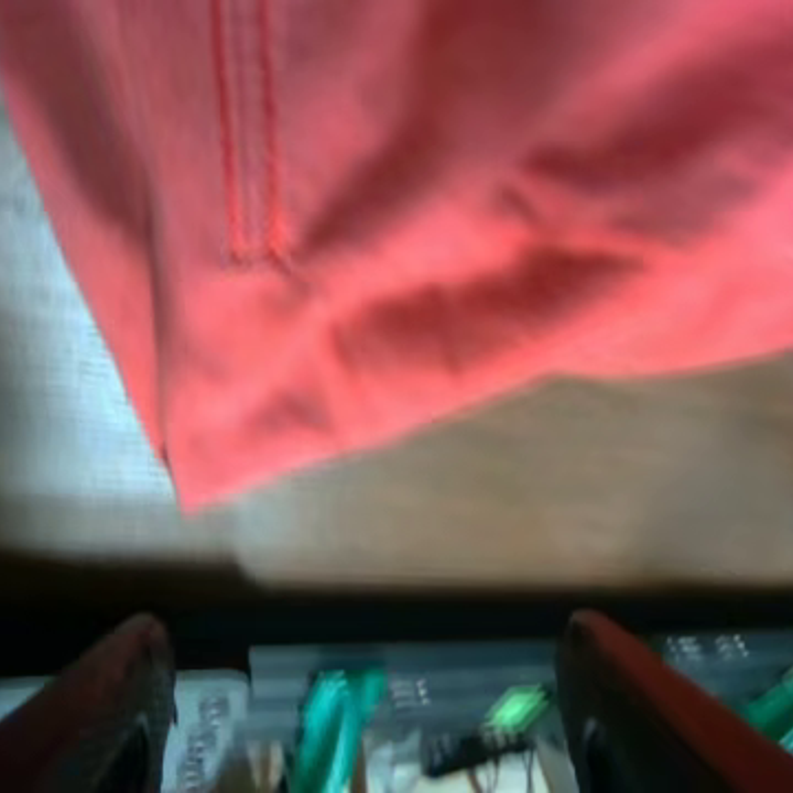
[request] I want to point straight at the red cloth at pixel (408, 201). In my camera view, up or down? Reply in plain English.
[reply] Move the hand up.
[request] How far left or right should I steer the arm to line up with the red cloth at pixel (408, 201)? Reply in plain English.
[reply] I'd say 0.008 m right.
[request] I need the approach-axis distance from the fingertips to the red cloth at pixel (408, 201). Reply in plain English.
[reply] Roughly 0.048 m.
